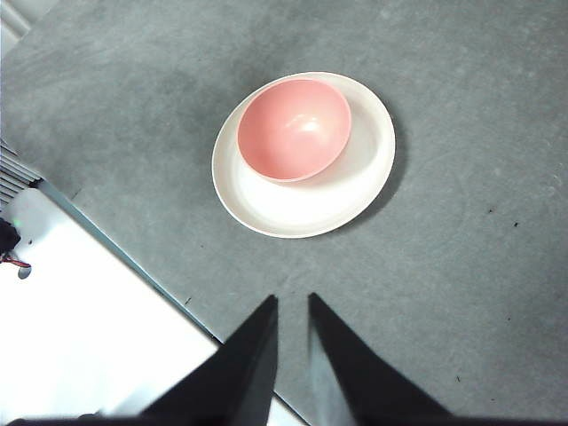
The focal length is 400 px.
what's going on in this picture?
a pink bowl is sitting on a white plate on a grey surface, with dark gripper tips at the bottom and a white area off to the lower left.
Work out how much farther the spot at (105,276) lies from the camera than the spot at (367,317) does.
The additional distance from the camera to the spot at (105,276), beyond the spot at (367,317), is 3.5 inches.
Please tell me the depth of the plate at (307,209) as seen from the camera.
Seen from the camera, the plate at (307,209) lies at a depth of 16.7 inches.
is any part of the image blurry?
yes, the dark gripper tips at the bottom look blurry.
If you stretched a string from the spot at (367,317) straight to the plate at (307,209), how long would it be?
The plate at (307,209) lies at a distance from the spot at (367,317) of about 4.9 inches.
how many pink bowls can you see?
there's just one pink bowl.
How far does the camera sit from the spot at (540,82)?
The spot at (540,82) has a depth from the camera of 16.4 inches.
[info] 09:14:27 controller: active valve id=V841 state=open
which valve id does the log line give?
V841
